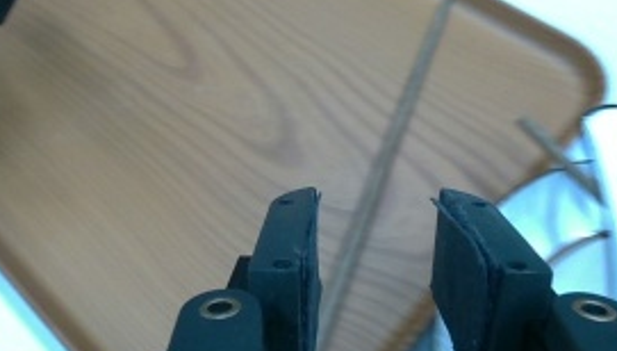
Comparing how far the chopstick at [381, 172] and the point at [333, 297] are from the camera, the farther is the chopstick at [381, 172].
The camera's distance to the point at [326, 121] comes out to 24.1 centimetres.
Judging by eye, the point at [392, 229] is 20.8 centimetres from the camera.
